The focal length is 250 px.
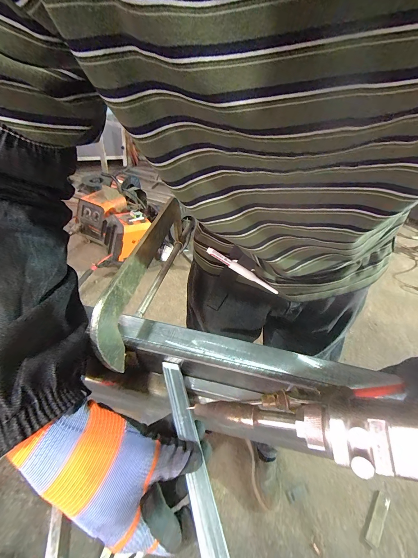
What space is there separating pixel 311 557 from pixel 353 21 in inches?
47.88

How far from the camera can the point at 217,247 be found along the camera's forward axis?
1.459 ft

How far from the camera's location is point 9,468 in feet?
2.61

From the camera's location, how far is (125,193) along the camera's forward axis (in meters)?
1.69

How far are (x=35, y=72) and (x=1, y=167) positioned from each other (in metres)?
0.08

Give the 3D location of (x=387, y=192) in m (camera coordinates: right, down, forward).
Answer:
(0.170, -0.082, 0.233)

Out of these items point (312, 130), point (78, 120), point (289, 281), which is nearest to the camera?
point (312, 130)

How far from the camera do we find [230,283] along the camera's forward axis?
48.7 centimetres

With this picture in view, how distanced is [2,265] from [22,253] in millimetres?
19

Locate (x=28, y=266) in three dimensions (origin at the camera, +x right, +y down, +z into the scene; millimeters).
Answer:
(-158, -11, 215)

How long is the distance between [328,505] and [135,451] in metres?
1.07

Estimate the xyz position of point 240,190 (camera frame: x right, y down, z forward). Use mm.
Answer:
(34, -95, 265)

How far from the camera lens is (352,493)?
0.90 meters

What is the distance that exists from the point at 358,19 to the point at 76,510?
1.123ft

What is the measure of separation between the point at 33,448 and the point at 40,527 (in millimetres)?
924

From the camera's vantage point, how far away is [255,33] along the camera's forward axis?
0.15 meters

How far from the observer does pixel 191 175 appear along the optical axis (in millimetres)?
244

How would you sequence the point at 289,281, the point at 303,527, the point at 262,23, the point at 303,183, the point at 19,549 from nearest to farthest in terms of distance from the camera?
the point at 262,23
the point at 303,183
the point at 289,281
the point at 19,549
the point at 303,527

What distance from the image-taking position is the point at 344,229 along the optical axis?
27.9cm

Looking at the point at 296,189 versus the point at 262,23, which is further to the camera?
the point at 296,189

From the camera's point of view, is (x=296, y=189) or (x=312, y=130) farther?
(x=296, y=189)

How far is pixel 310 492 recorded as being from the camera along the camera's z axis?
0.88 m
